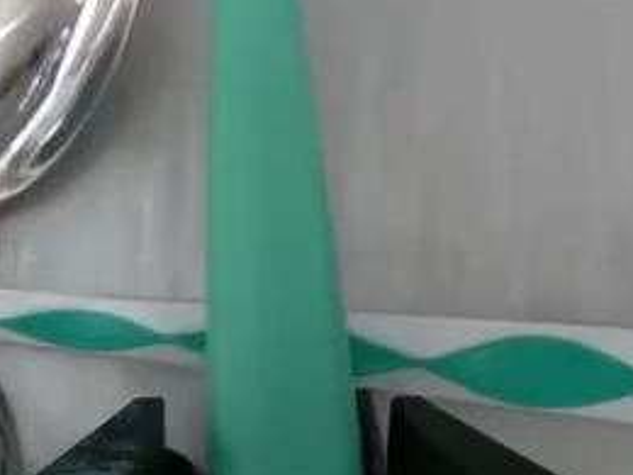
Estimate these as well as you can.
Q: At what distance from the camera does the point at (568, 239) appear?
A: About 0.132 metres.
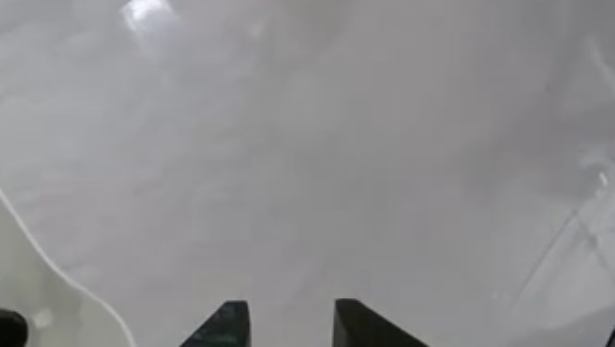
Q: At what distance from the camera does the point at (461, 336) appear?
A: About 0.355 metres.
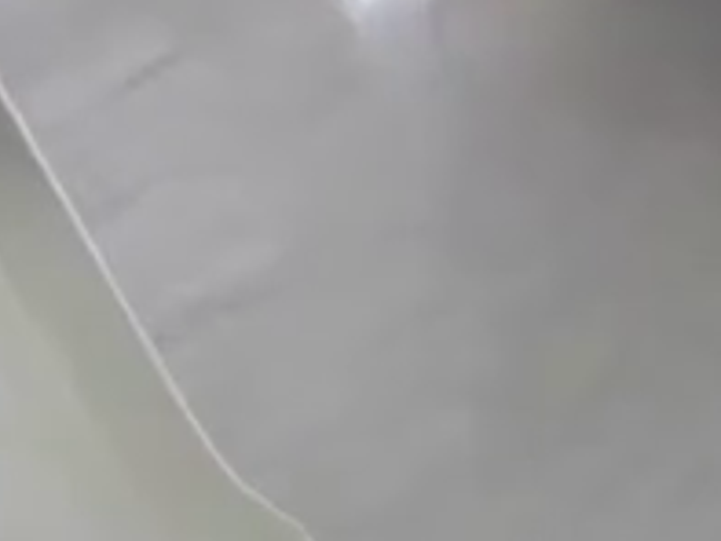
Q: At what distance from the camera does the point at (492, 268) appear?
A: About 0.309 metres.
